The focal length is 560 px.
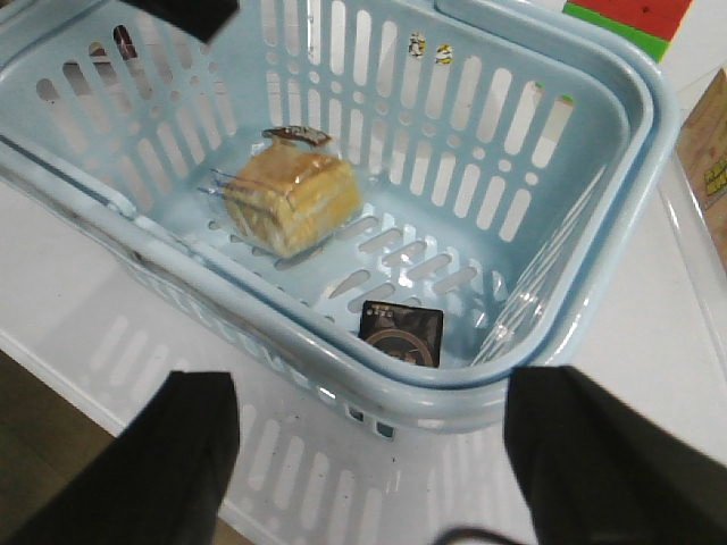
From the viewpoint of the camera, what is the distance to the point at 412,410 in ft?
0.60

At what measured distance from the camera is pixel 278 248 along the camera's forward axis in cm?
39.7

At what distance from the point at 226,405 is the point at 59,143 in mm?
282

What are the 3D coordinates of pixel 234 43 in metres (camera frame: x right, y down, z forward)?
(-0.089, -0.153, 0.400)

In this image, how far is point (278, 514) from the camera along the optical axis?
0.34 m

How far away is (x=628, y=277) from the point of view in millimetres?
433

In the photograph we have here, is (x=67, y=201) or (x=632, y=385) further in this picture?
(x=632, y=385)

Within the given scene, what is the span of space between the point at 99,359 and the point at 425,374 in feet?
0.92

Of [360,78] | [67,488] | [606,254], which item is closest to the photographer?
[67,488]

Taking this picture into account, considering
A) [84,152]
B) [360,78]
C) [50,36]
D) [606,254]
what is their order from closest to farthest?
[606,254], [50,36], [84,152], [360,78]

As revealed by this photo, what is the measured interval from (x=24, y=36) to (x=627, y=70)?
305mm

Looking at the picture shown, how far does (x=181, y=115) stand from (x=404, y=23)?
0.567 feet

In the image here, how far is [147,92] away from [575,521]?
0.37m

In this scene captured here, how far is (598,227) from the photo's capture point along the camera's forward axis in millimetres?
226

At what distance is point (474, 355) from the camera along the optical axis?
0.39 meters

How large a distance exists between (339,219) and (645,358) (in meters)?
0.24

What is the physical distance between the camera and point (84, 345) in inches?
15.31

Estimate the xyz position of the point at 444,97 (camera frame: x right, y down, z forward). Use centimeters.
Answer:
(5.2, -10.0, 34.5)

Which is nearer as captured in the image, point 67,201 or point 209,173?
point 67,201

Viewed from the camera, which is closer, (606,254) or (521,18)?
(606,254)

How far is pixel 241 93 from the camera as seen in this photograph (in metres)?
0.43

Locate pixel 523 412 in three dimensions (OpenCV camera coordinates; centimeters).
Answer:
(3.0, 2.8, 10.3)

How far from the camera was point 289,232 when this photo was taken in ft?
1.25
